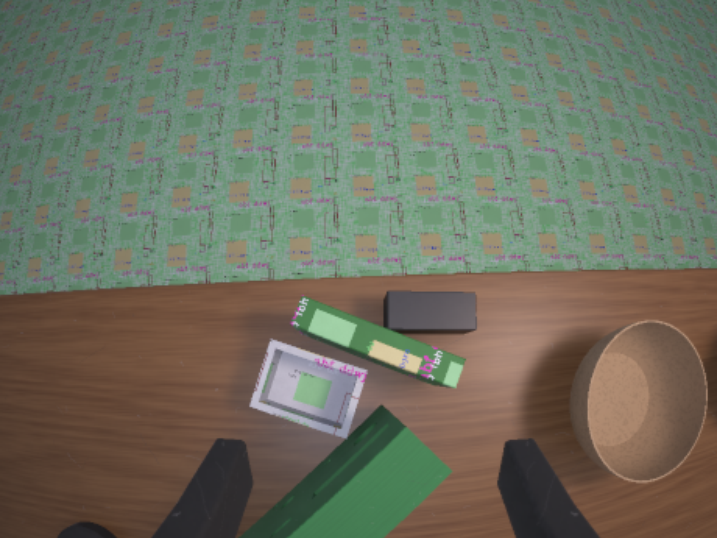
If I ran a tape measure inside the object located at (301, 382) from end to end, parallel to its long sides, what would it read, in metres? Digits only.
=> 0.07
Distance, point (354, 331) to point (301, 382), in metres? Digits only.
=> 0.10
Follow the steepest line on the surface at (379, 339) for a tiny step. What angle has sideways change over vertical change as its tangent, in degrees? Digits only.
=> 90
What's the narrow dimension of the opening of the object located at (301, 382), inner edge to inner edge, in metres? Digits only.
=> 0.04
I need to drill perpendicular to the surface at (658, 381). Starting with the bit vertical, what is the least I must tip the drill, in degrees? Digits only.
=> 54
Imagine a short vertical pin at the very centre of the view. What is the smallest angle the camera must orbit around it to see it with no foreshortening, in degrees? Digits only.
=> 76
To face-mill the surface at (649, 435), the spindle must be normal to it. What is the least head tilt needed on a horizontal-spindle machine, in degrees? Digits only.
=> 35
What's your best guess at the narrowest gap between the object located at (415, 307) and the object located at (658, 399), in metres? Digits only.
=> 0.10
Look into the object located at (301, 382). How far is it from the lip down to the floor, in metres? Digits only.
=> 0.04
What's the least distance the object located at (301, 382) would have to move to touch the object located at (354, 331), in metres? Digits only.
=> 0.01
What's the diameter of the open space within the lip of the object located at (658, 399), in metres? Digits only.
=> 0.14
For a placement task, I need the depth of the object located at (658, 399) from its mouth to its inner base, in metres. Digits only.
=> 0.07
